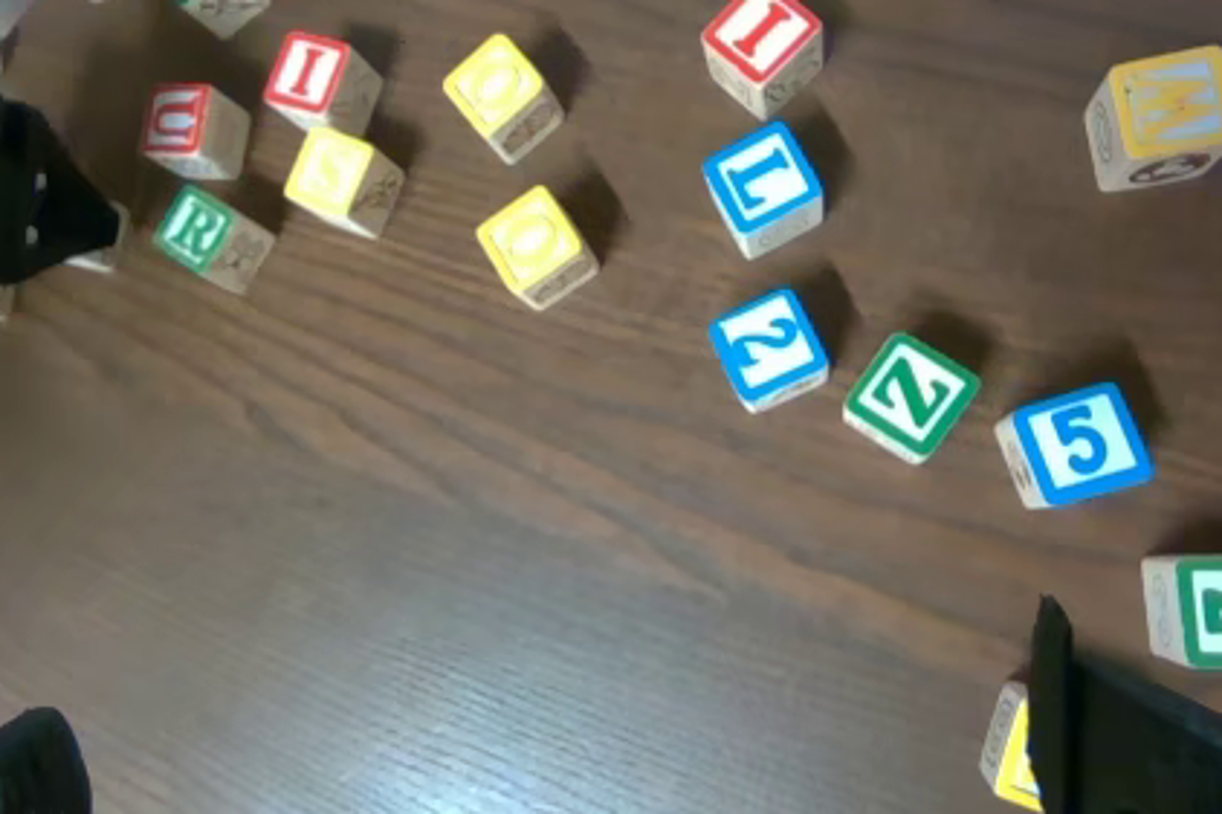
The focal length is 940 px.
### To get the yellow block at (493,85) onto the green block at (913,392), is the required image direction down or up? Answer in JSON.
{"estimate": "down"}

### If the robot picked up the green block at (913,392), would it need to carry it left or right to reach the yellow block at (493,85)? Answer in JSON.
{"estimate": "left"}

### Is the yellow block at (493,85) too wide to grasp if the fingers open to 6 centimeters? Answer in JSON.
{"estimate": false}

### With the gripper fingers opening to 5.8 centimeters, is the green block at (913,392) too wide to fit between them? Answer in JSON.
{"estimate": false}

